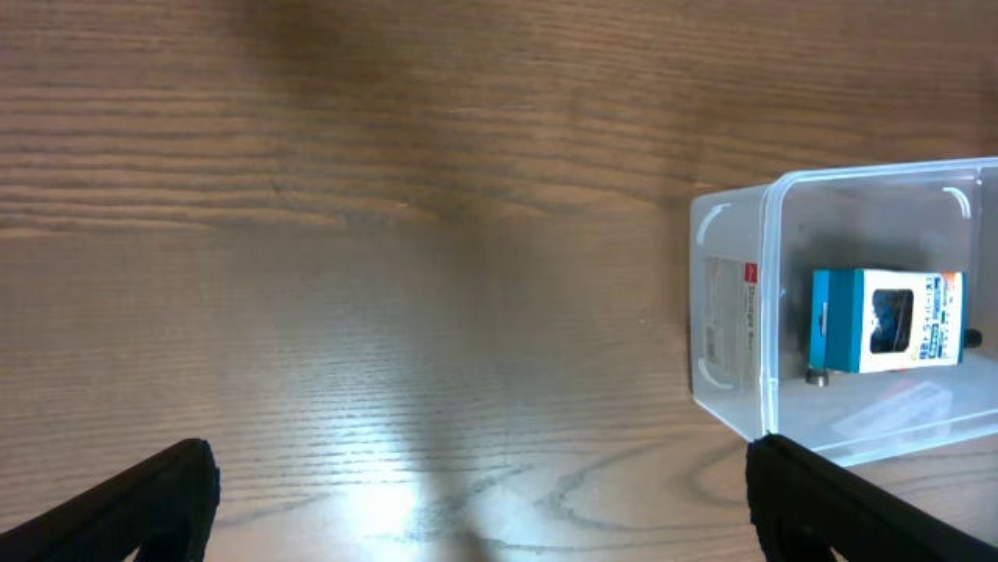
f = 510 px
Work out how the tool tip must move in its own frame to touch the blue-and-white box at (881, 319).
28.1 cm to the right, then 11.6 cm down, then 25.2 cm forward.
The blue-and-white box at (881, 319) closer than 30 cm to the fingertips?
No.
